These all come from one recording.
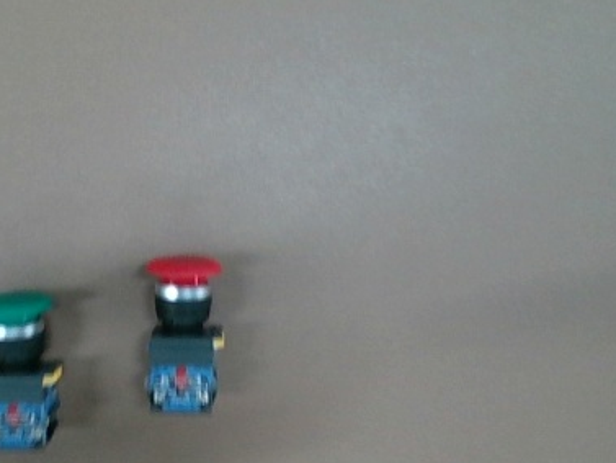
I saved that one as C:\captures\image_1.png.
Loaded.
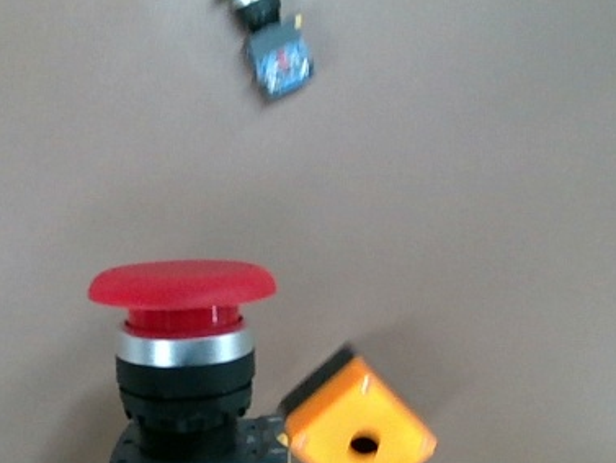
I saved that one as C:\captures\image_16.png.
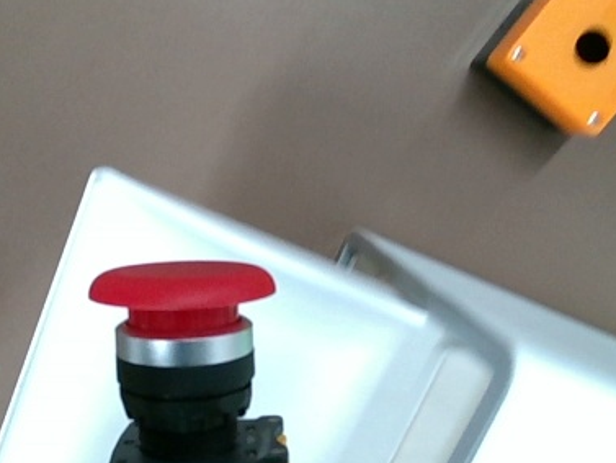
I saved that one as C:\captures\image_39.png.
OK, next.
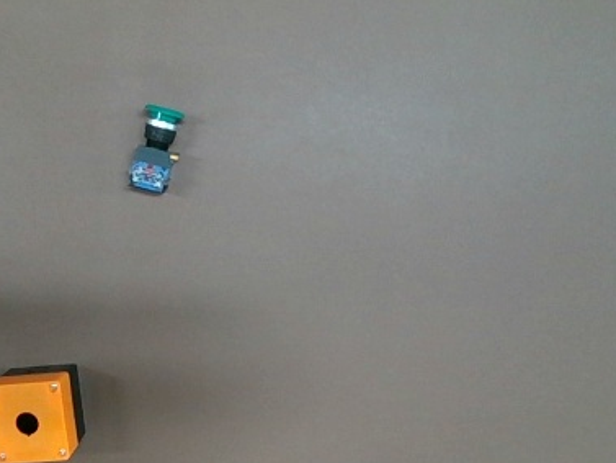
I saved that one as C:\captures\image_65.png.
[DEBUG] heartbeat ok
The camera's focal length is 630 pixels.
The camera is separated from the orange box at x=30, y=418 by 22.1 in.
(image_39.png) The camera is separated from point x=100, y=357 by 12.8 in.
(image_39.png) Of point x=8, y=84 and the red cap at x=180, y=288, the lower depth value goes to the red cap at x=180, y=288.
